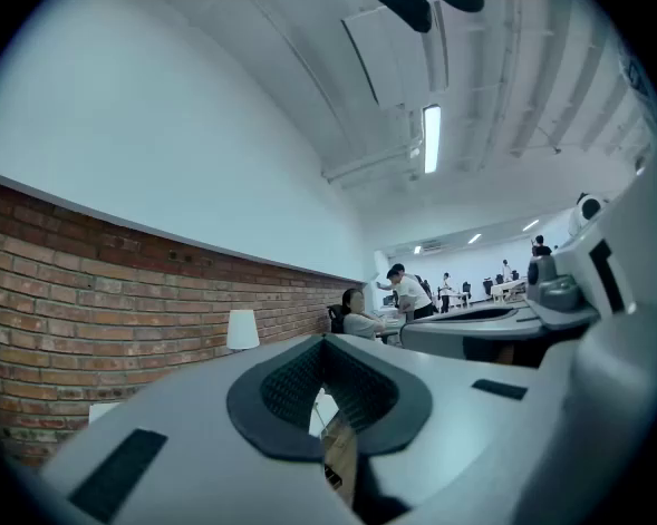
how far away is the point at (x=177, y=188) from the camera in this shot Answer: 20.4 in.
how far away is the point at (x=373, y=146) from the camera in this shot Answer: 81.5 in.
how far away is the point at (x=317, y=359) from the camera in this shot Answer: 3.8 in.
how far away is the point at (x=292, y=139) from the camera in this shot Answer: 57.8 in.
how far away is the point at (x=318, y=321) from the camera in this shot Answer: 63.7 in.
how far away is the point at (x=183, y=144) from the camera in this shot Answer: 20.5 in.
